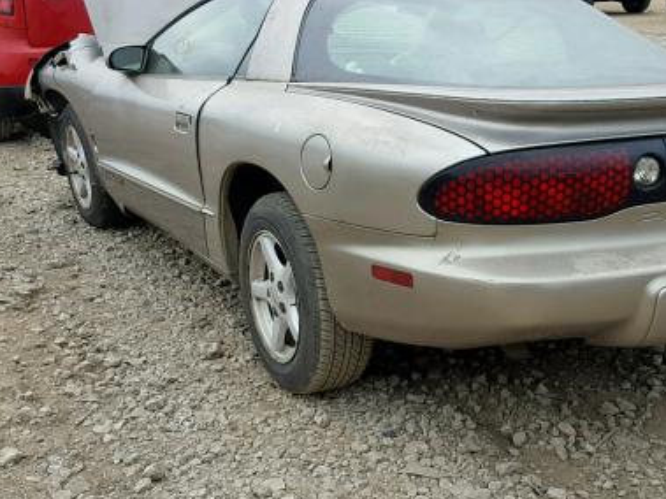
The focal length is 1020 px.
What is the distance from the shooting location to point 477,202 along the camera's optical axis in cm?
278

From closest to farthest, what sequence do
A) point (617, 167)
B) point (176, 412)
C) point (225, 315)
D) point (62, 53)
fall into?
point (617, 167) < point (176, 412) < point (225, 315) < point (62, 53)

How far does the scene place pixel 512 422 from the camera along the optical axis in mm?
3362

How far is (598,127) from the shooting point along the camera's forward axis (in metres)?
2.86

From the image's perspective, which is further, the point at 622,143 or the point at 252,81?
the point at 252,81

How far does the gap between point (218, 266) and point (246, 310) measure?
0.28 m

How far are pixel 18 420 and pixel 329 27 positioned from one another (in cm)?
176

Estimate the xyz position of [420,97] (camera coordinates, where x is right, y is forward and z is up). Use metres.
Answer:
(0.26, 2.98, 0.45)

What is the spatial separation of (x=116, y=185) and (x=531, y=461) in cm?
269

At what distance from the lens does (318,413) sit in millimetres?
3494

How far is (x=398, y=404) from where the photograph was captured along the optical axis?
3519mm

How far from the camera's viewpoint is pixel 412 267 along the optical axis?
2.88 meters

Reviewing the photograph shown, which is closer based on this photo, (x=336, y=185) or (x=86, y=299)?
(x=336, y=185)

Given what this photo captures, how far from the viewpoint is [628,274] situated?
2790 mm

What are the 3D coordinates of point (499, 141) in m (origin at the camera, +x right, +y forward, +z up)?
(0.46, 2.79, 0.30)

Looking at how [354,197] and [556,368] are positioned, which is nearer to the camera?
[354,197]

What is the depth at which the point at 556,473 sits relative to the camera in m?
3.07

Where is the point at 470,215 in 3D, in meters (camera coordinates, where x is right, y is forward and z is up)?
(0.38, 2.80, 0.09)

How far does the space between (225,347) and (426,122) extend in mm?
1581

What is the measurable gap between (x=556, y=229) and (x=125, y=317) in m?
2.31

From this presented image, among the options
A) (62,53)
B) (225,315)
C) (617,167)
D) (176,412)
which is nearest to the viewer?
(617,167)

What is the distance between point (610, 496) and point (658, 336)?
494mm

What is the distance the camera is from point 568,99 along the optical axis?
9.19ft
